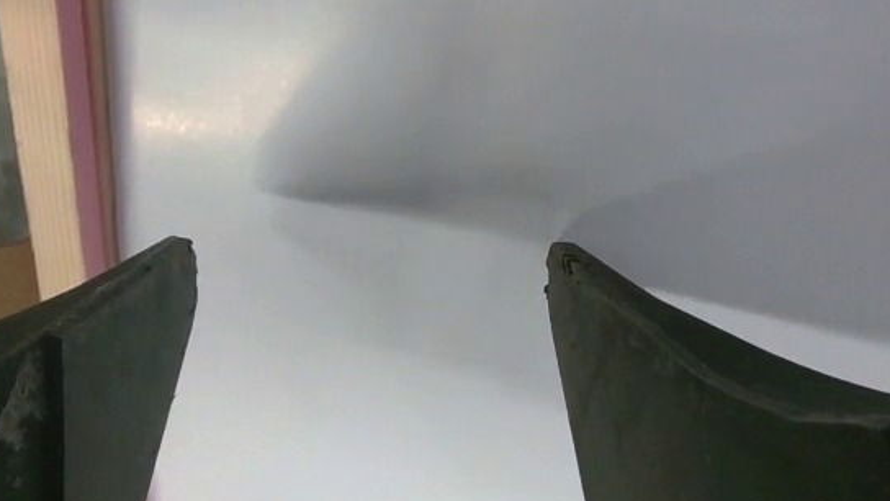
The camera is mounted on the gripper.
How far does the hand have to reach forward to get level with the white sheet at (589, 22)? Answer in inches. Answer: 1.0 inches
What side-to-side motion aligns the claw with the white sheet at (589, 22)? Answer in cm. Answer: Right: 4.2 centimetres
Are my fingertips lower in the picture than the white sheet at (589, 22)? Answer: Yes
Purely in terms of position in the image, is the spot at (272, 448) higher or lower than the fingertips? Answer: Lower
